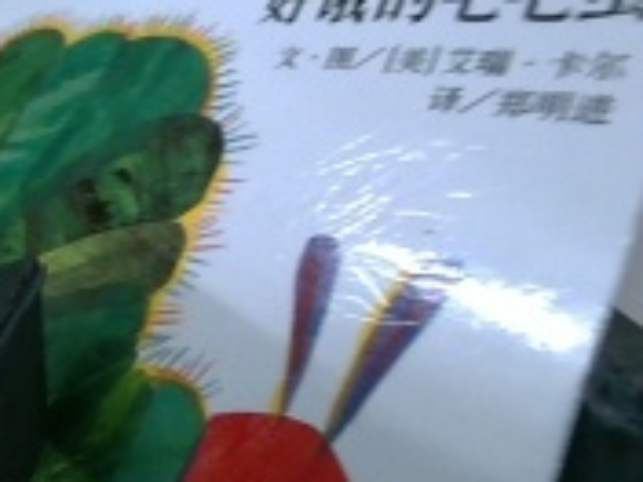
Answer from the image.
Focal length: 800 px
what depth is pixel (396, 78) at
Pixel (396, 78) sits about 3.6 in away.

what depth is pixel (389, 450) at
Pixel (389, 450) sits about 3.0 in away.

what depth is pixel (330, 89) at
Pixel (330, 89) sits about 3.7 in away.

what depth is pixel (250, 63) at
Pixel (250, 63) sits about 4.0 in away.

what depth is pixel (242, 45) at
Pixel (242, 45) sits about 4.0 in away.

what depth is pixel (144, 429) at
Pixel (144, 429) sits about 3.4 in away.

